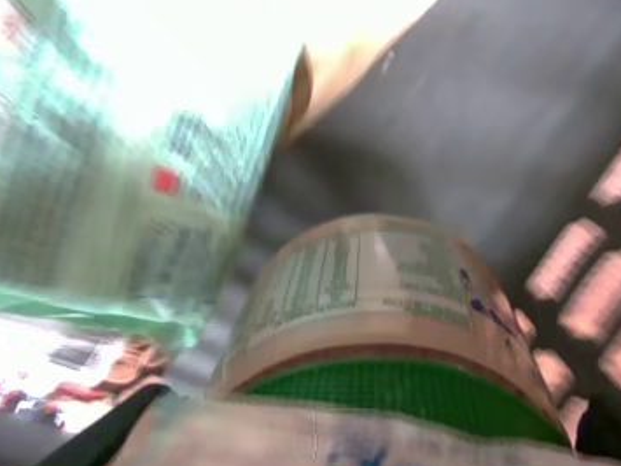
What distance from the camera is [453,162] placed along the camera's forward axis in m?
0.183

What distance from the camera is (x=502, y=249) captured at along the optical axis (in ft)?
0.635

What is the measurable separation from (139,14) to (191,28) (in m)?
0.011

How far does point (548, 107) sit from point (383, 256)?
102mm

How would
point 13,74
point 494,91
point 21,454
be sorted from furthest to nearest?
point 21,454, point 494,91, point 13,74

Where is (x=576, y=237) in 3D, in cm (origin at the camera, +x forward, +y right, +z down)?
(16.8, 8.2, 0.1)

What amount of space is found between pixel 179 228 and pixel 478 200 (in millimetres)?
99

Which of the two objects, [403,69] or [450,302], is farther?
[403,69]

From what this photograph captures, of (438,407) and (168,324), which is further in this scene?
(168,324)

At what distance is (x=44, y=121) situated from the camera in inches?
5.24

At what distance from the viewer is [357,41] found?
162mm

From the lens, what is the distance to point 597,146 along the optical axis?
0.576 feet

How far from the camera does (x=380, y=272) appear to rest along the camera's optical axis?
0.348 feet

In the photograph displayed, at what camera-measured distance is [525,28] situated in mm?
169

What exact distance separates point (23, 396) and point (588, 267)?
0.179 meters

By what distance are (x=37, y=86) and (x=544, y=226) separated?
0.151m

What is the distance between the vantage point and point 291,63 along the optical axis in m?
0.144

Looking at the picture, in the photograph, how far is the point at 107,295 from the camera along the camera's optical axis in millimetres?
144

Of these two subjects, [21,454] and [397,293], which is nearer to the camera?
[397,293]

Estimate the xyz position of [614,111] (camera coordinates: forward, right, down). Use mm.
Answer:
(174, 99, -40)

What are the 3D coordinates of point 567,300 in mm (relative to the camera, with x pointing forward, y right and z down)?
(160, 75, 20)

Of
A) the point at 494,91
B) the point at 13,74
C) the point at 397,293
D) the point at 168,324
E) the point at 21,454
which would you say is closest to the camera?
the point at 397,293
